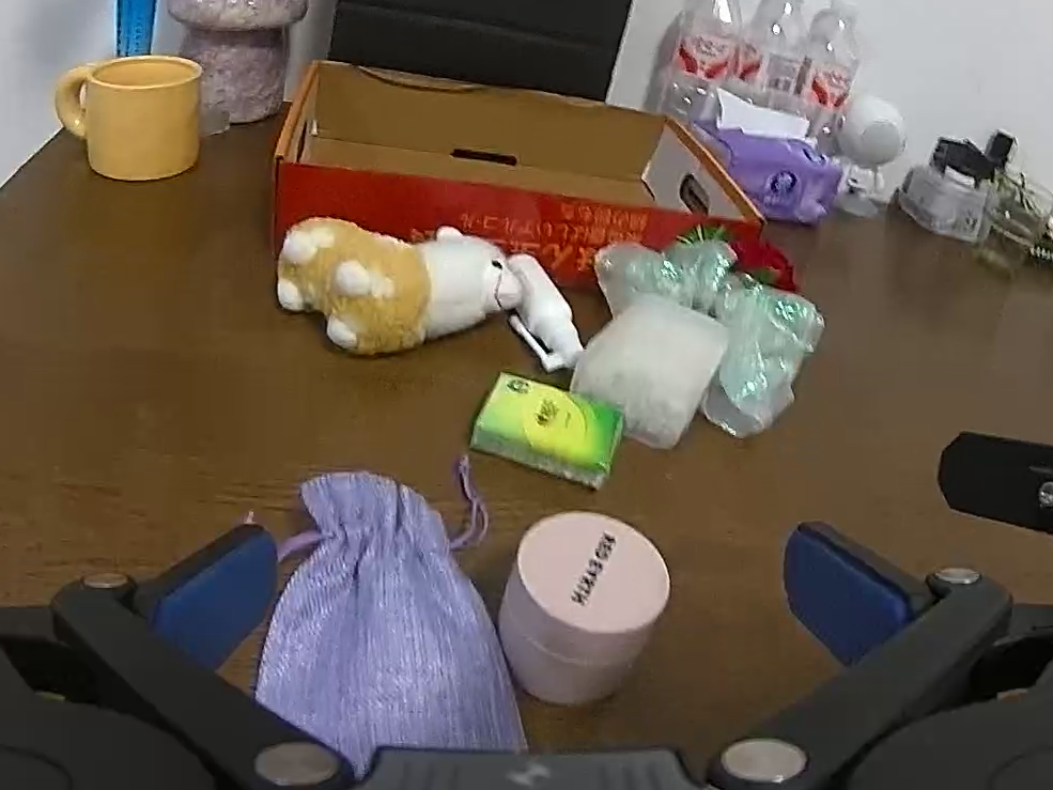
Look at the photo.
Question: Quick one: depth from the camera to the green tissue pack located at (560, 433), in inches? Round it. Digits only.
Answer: 15

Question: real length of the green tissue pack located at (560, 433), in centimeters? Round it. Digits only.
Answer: 7

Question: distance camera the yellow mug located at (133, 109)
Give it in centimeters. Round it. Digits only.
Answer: 52

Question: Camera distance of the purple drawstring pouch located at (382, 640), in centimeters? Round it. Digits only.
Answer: 26

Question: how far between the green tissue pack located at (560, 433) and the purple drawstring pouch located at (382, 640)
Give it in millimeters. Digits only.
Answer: 152

